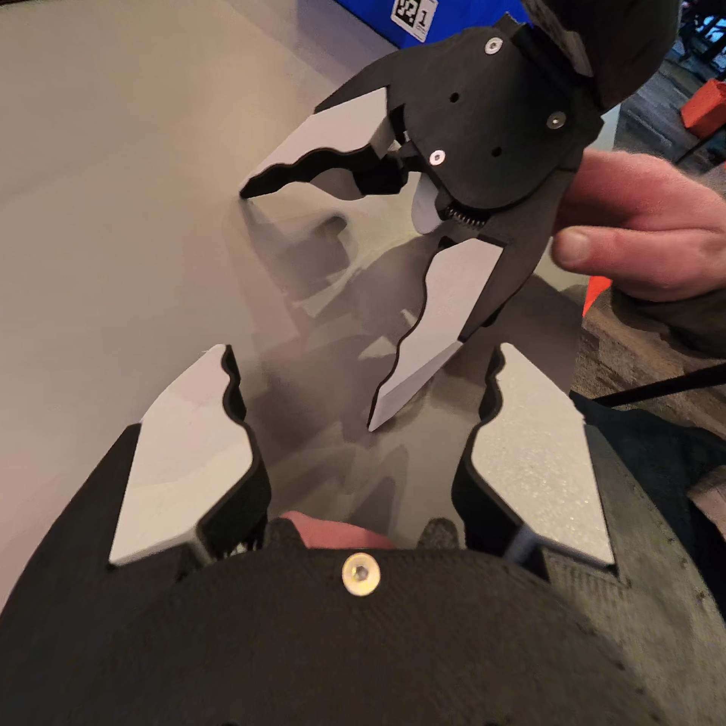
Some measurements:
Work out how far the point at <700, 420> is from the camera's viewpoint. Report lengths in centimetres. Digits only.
140.8
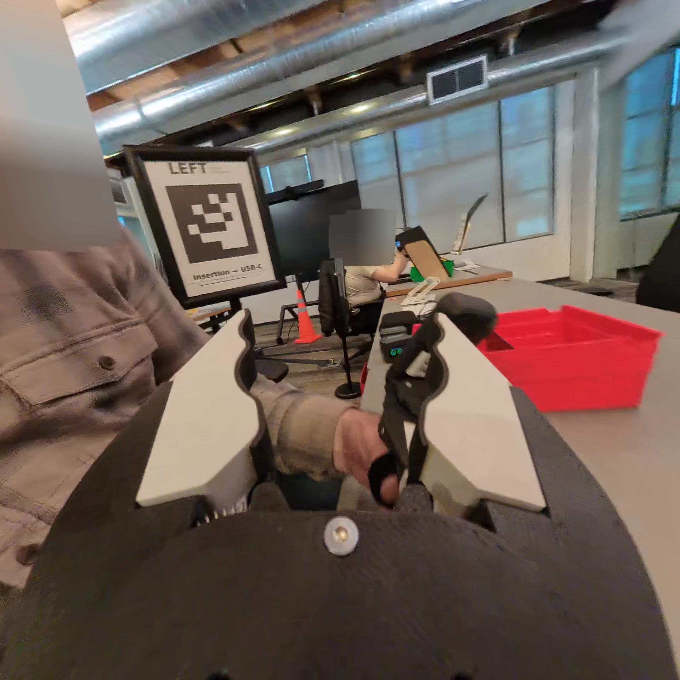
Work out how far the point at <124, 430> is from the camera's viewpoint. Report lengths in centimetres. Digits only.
7.2
